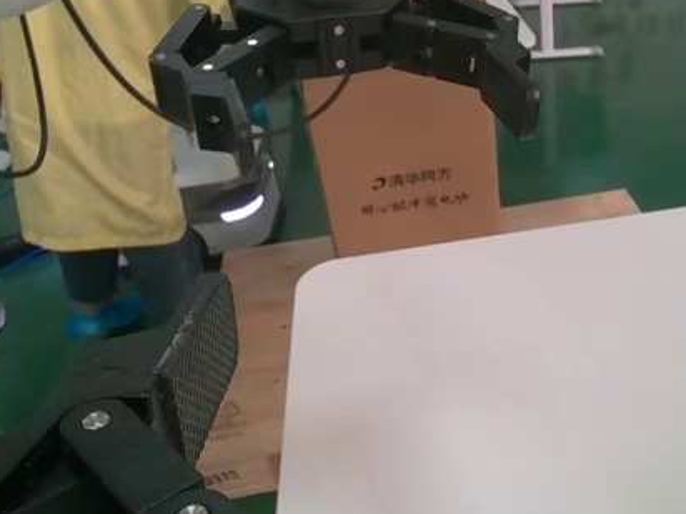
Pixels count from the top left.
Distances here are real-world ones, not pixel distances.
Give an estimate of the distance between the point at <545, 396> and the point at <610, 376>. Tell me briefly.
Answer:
65 mm or so.
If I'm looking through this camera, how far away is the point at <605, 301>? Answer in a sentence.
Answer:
I'd say 711 mm.
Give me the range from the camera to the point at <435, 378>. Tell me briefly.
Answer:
About 649 mm.
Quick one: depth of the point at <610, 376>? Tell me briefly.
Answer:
About 625 mm.
